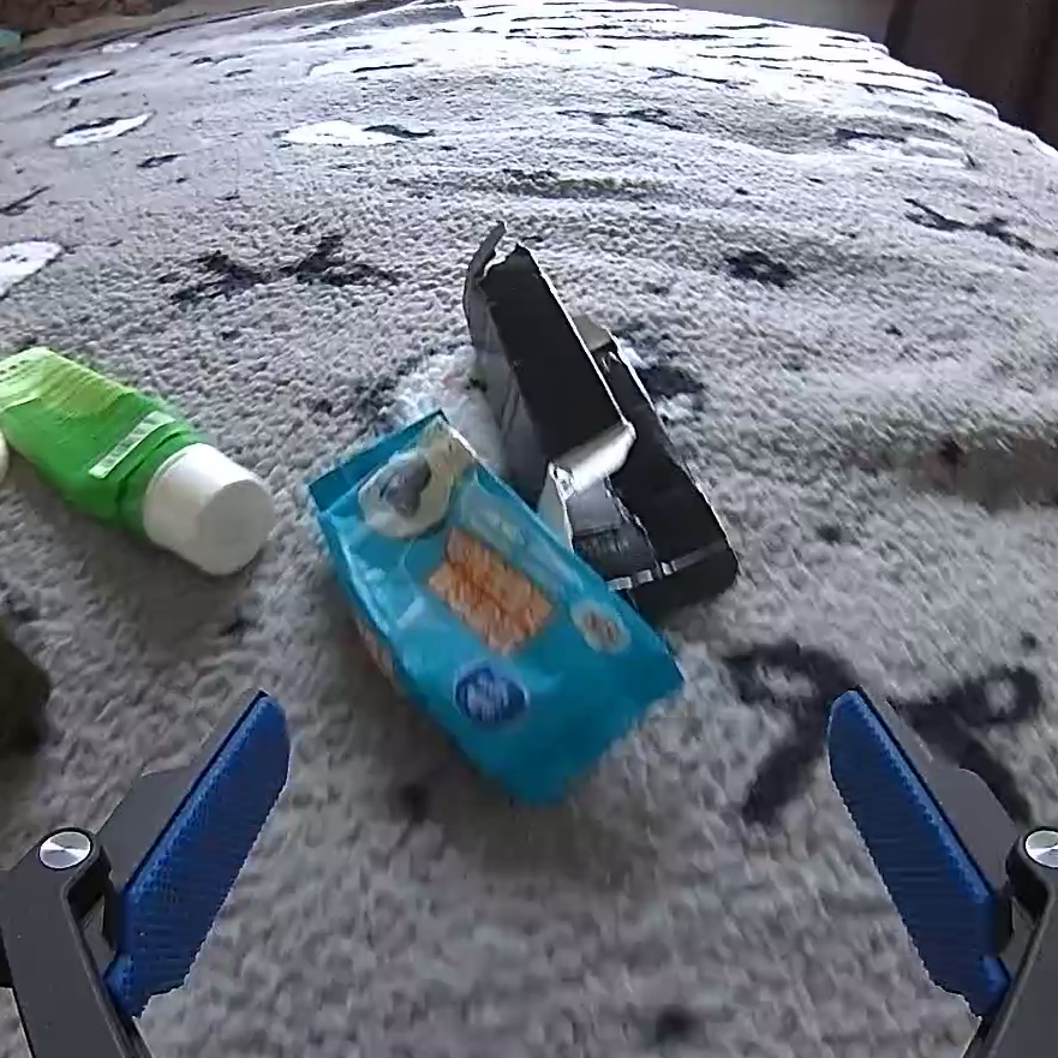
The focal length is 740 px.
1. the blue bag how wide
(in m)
The blue bag measures 0.042 metres across.
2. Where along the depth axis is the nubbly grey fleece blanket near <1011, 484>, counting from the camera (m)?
The camera is separated from the nubbly grey fleece blanket by 0.209 metres.
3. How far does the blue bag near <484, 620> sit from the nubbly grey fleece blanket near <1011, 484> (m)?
From the nubbly grey fleece blanket near <1011, 484> to the blue bag near <484, 620> it is 0.179 metres.
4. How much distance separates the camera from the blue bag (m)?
The distance from the camera to the blue bag is 0.141 metres.
